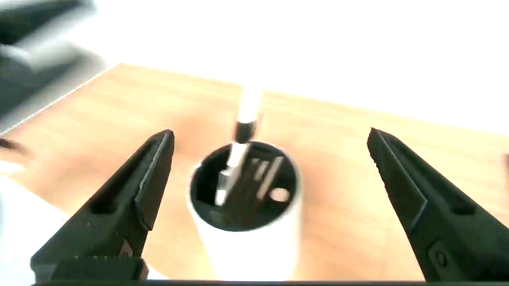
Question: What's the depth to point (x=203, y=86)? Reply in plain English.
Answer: The camera is separated from point (x=203, y=86) by 36.8 inches.

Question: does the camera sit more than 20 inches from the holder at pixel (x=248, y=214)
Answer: no

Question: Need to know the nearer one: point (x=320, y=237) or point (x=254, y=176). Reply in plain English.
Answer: Looking at point (x=320, y=237) and point (x=254, y=176), the camera sits closer to point (x=254, y=176).

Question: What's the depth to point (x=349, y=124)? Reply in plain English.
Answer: The distance from the camera to point (x=349, y=124) is 27.0 inches.

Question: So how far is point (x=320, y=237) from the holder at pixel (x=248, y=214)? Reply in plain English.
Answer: Straight-line distance, point (x=320, y=237) to the holder at pixel (x=248, y=214): 9.6 inches.

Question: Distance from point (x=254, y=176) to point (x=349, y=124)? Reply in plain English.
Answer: A straight line from point (x=349, y=124) to point (x=254, y=176) would be 17.7 inches long.

